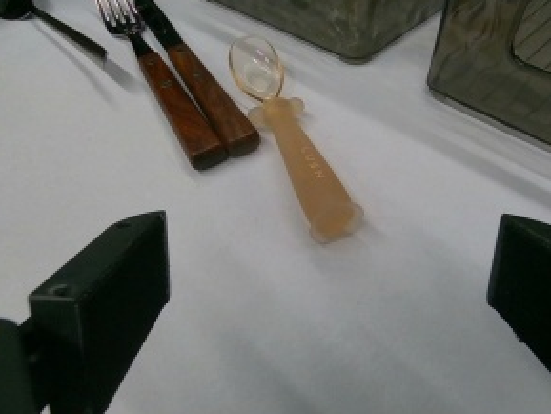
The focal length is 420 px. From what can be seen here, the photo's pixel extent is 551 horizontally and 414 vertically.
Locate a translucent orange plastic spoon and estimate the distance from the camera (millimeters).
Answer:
(298, 149), 171 millimeters

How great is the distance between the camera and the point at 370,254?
15.2 centimetres

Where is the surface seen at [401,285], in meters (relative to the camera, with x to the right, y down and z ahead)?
(0.044, 0.027, 0.143)

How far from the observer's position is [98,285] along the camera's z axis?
6.5 centimetres

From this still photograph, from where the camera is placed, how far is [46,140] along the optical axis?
21.2 centimetres

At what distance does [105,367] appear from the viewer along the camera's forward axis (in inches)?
2.67

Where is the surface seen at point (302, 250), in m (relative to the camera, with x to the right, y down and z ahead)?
(0.010, 0.016, 0.155)

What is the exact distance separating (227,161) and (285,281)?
6.8 centimetres

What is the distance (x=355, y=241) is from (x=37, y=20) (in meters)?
0.290

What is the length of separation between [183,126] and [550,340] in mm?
161

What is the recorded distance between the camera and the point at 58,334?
0.201 ft

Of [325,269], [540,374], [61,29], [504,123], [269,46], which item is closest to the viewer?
[540,374]

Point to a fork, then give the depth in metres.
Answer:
(132, 39), 0.261 metres

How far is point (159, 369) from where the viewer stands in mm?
133

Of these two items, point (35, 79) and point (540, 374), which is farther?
point (35, 79)

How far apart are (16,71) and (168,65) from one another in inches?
3.87

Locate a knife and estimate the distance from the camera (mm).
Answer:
(193, 73), 218 mm

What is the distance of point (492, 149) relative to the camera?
178mm

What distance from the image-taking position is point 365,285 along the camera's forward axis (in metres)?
0.144

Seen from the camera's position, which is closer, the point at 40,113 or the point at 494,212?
the point at 494,212
